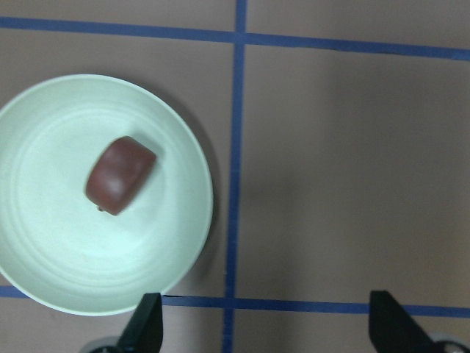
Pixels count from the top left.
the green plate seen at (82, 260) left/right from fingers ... Left 15.2 cm.
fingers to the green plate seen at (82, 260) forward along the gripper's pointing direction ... 14.5 cm.
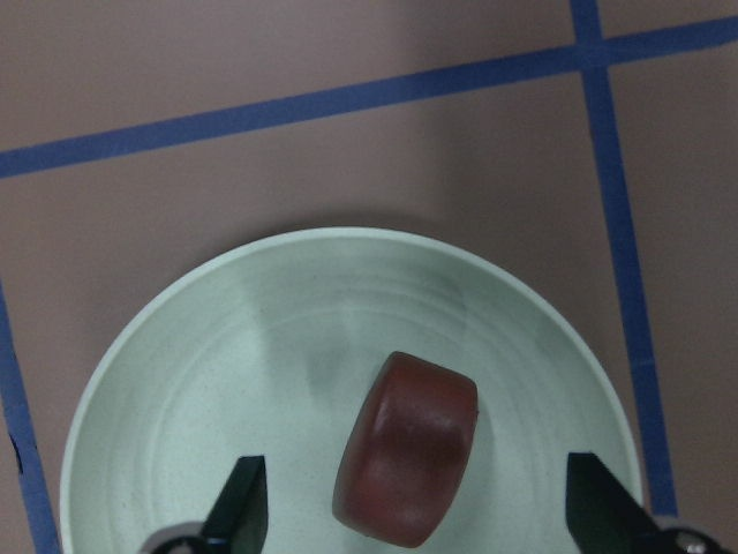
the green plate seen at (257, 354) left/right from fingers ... Left 5.5 cm.
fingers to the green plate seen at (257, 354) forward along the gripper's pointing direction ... 4.3 cm.
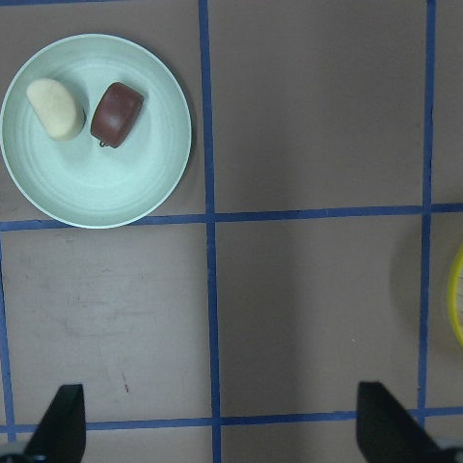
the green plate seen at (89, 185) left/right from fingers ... Left 11.7 cm.
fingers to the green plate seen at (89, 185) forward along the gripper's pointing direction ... 34.3 cm.
